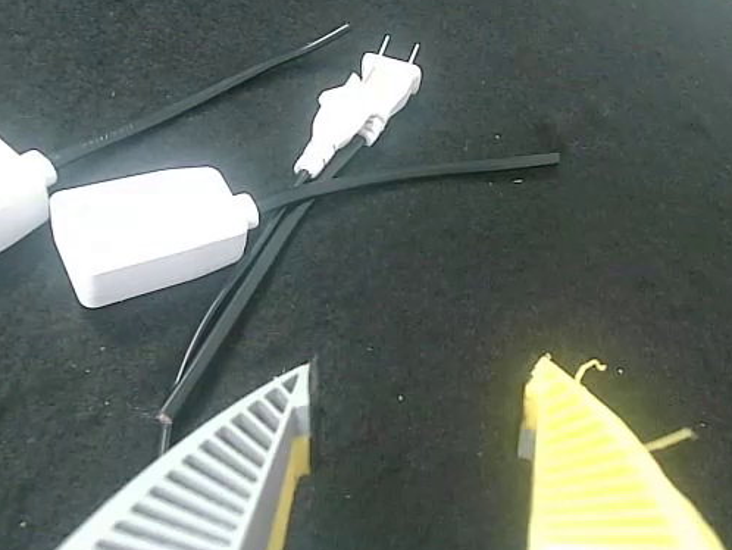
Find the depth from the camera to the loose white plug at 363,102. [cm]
24.7 centimeters
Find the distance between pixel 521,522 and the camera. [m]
0.190 meters
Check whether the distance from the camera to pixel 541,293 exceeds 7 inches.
Yes
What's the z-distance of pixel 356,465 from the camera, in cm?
18.6 centimeters
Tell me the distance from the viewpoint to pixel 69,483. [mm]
167 millimeters
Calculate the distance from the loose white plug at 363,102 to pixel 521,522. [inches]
6.0 inches
